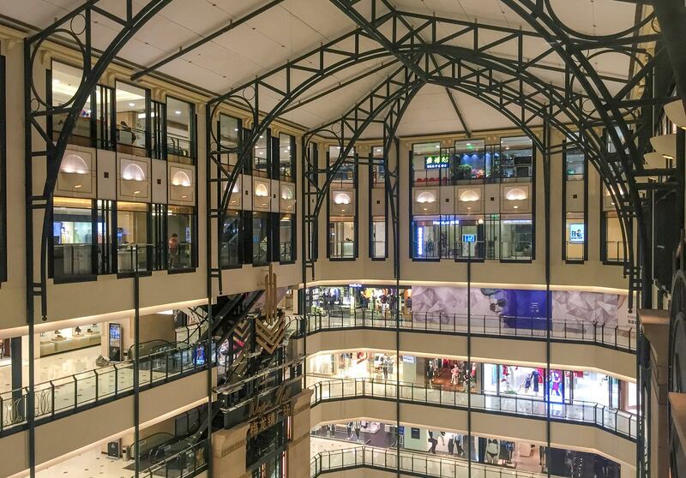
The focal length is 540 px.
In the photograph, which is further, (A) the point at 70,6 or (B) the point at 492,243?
(B) the point at 492,243

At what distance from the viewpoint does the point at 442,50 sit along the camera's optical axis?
1566 centimetres

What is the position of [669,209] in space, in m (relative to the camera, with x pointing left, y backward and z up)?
(-7.14, -11.74, 0.65)

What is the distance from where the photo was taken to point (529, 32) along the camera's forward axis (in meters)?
14.9

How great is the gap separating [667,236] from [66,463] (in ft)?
65.6

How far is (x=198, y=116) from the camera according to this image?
63.0ft

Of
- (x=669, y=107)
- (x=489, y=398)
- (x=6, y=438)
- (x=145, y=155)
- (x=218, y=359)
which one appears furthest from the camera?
(x=489, y=398)

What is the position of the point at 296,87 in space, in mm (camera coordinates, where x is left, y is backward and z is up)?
(1650, -18938, 5344)

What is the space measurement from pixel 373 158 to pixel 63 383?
17824 millimetres

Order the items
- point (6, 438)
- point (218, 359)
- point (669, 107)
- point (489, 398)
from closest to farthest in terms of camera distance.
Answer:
point (669, 107)
point (6, 438)
point (218, 359)
point (489, 398)

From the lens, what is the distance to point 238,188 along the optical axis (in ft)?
69.6

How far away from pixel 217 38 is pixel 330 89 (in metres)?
6.15

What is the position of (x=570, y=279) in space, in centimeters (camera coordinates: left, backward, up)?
(-1053, -2481, -188)

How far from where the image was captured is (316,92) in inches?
866

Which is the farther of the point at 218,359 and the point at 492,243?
the point at 492,243

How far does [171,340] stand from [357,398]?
10.5 meters

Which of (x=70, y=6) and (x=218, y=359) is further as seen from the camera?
(x=218, y=359)

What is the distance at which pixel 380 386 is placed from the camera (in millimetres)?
27672

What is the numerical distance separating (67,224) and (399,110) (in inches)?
532

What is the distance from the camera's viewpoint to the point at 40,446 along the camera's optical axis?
13.5m

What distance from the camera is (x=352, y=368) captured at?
30.9 metres

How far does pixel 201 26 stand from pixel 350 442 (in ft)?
76.3

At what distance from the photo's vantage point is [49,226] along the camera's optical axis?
1366 centimetres
